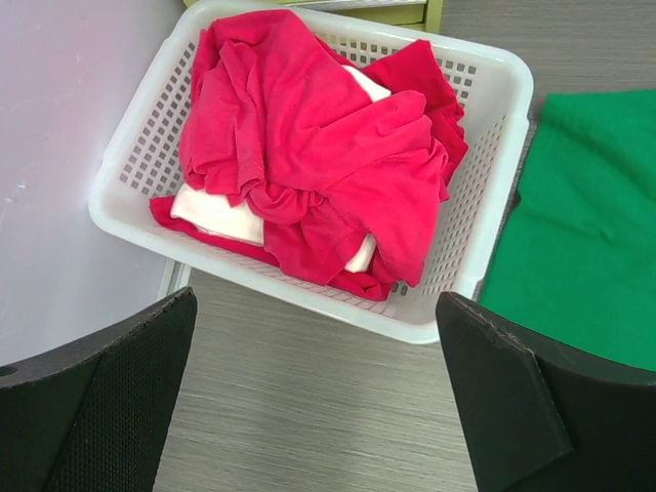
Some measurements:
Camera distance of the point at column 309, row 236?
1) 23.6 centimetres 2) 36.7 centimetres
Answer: 2
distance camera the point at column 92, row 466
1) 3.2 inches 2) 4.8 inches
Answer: 1
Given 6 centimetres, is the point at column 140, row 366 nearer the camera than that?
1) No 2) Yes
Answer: 1
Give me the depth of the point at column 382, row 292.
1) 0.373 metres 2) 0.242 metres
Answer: 1
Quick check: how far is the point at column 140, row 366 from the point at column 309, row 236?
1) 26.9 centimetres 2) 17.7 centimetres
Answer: 1
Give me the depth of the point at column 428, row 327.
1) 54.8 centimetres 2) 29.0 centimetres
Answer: 2
